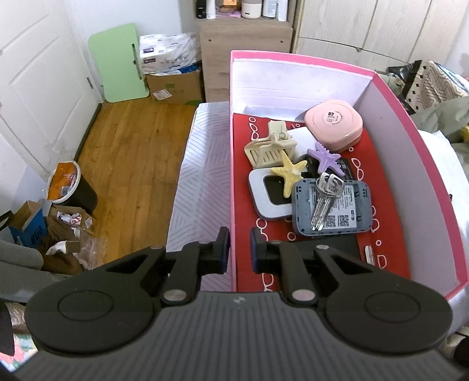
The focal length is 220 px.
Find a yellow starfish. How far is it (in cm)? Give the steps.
Pixel: (290, 172)
Opposite edges: (272, 167), (298, 180)
Apparent size = sqrt((298 - 272)^2 + (180 - 167)^2) = 29 px
Actual size ≈ 3.1 cm
Depth = focal length * actual size / apparent size = 220 * 3.1 / 29 = 23.5 cm
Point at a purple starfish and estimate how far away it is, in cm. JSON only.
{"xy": [326, 159], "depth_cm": 23.8}
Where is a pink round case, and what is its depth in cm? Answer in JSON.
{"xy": [334, 122], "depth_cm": 25.6}
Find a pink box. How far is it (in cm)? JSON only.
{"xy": [271, 85], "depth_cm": 26.6}
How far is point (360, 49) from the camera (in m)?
0.854
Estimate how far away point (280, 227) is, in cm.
21.0
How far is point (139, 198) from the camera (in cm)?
99.2
